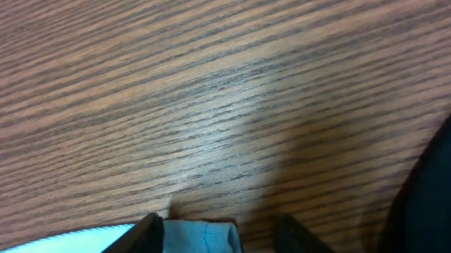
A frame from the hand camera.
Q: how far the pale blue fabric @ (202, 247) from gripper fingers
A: Around 13 millimeters to the pale blue fabric @ (202, 247).
